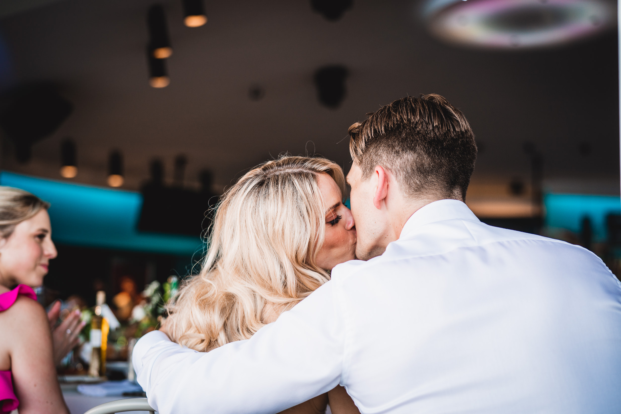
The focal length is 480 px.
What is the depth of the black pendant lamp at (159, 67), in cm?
444.5
